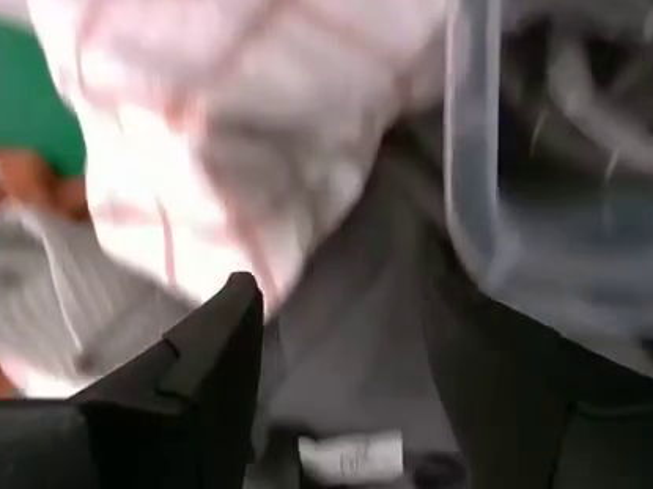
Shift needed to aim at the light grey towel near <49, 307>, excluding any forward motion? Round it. 13 centimeters to the left; 7 centimeters down
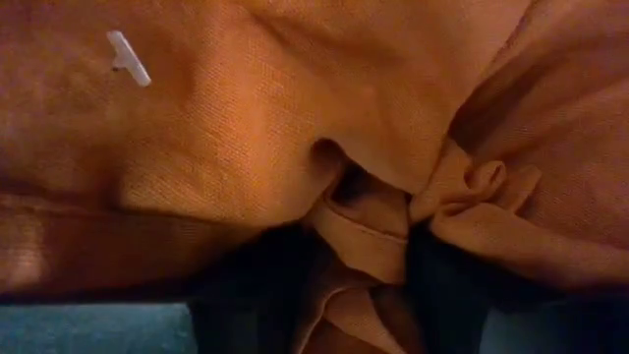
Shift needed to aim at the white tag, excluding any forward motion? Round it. 5 centimeters to the left; 6 centimeters up
